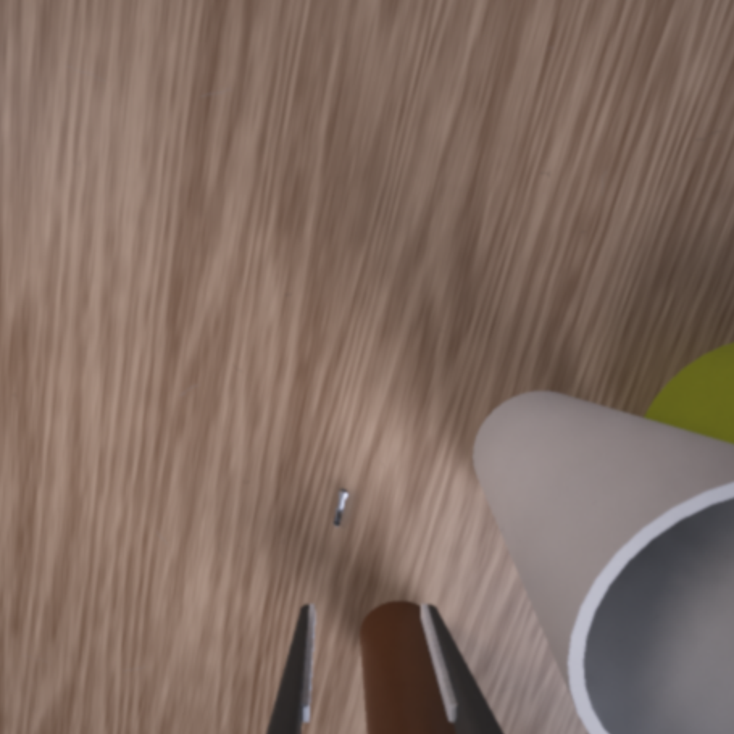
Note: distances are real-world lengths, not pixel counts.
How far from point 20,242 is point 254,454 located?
11.8cm

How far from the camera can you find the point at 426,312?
182 millimetres

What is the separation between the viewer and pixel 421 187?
17.3 cm

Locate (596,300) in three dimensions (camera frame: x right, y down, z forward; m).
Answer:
(0.087, -0.025, 0.186)

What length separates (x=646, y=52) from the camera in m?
0.170

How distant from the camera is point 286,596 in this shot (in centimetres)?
20.2

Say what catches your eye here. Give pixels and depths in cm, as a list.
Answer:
- cup [673,604]: 14.3 cm
- bolt [341,504]: 19.1 cm
- cylinder [410,731]: 14.7 cm

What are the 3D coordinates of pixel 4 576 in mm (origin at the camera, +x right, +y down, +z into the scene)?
(-159, 92, 191)

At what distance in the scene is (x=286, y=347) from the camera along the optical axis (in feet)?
0.593

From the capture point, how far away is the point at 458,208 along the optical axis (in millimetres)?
176

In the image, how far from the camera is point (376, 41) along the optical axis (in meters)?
0.163

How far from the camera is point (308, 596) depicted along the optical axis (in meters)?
0.203

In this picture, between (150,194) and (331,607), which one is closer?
(150,194)

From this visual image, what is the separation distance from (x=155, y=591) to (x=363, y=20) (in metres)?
0.238

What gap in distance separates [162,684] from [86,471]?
0.110m

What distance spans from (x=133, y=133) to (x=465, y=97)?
0.117 metres
